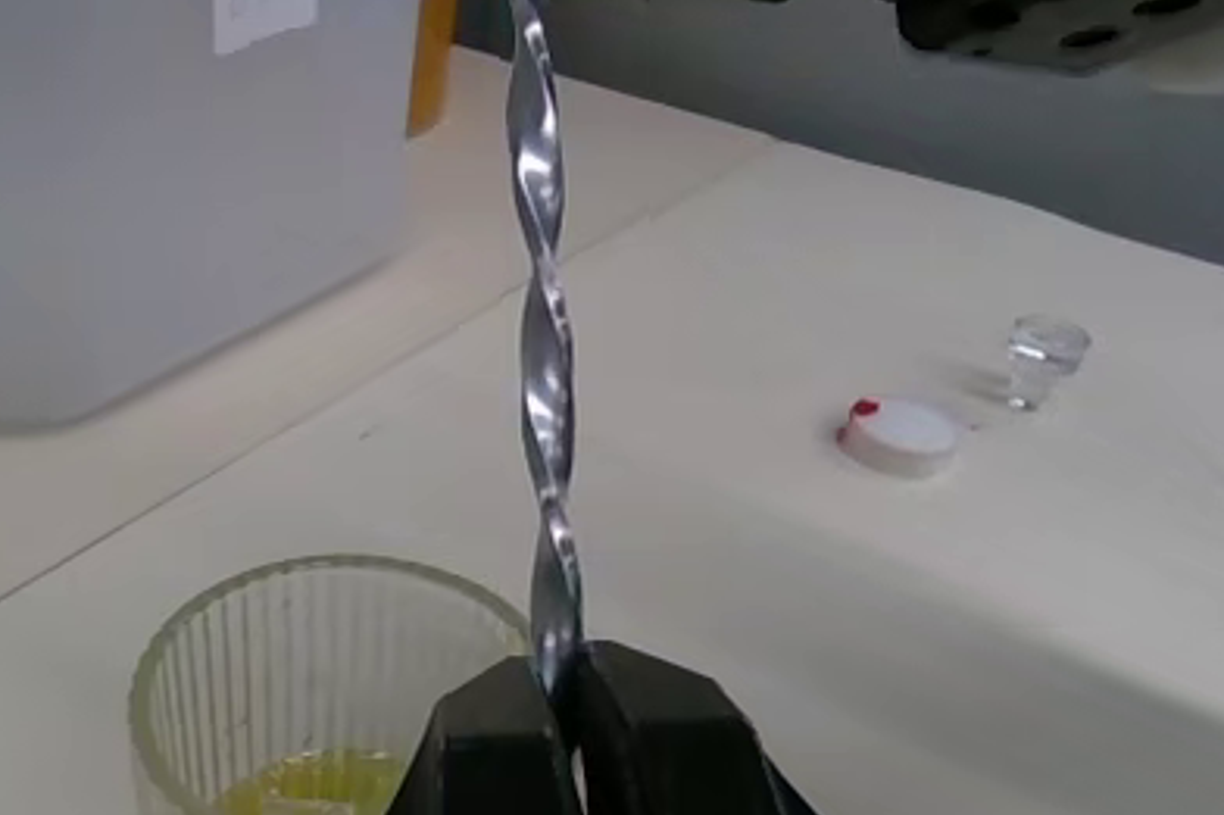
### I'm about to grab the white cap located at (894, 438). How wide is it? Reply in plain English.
That'd be about 4.2 cm.

